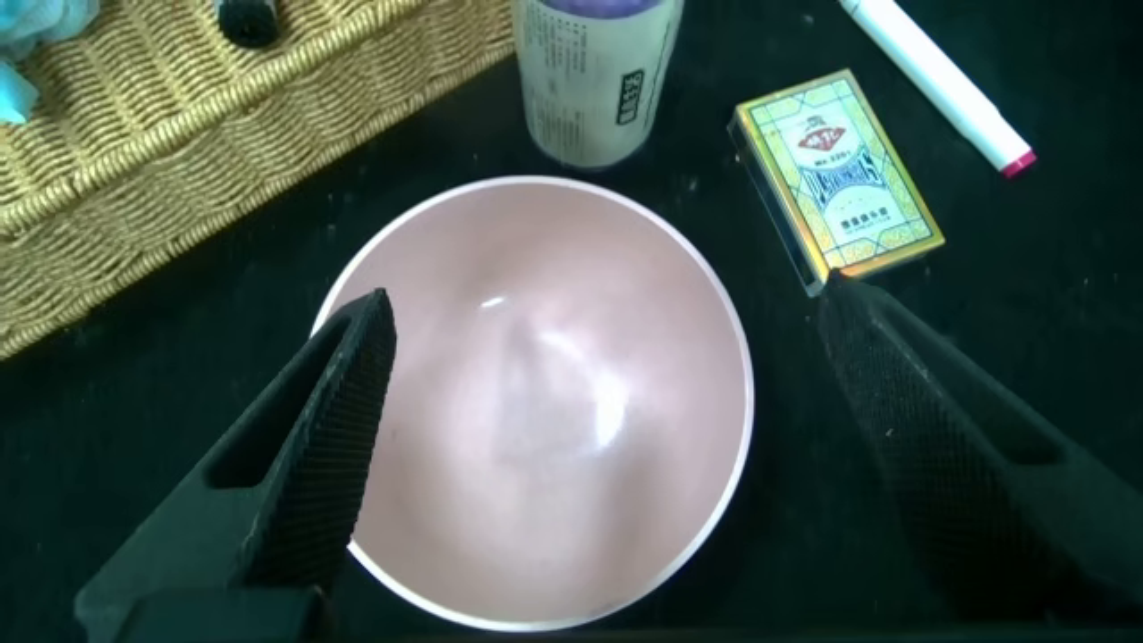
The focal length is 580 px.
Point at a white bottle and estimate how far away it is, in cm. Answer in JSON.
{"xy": [593, 43], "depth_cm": 19.7}
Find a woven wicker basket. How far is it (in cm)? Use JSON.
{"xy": [184, 124], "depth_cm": 21.8}
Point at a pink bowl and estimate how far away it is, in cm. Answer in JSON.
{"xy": [565, 434], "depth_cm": 24.9}
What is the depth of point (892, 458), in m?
0.095
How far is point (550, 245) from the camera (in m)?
0.234
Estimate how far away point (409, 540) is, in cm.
20.6
